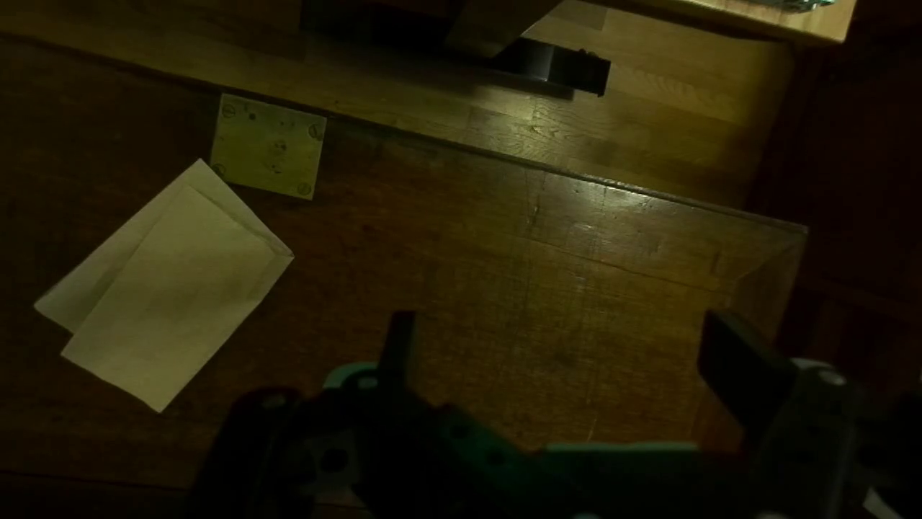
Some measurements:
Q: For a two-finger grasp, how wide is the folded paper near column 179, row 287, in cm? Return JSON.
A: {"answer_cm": 11.9}
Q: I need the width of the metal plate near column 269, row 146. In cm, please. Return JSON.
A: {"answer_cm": 8.1}
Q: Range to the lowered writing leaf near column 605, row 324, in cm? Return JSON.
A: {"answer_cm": 49.4}
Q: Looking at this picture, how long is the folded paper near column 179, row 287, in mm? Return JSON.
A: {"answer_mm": 186}
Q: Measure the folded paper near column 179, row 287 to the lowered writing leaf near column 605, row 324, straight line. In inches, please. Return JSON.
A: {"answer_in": 14.5}
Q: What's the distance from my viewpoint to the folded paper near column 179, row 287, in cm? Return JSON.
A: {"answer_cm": 42.2}
